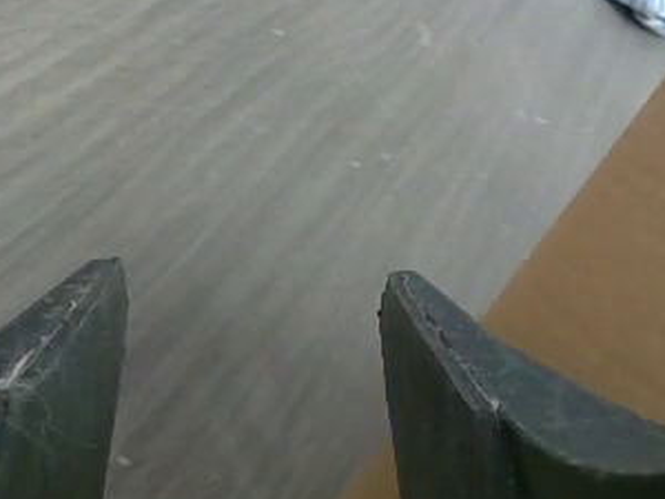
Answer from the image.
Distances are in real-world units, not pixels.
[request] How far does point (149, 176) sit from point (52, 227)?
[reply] 39 millimeters
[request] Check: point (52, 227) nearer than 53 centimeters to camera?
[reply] Yes
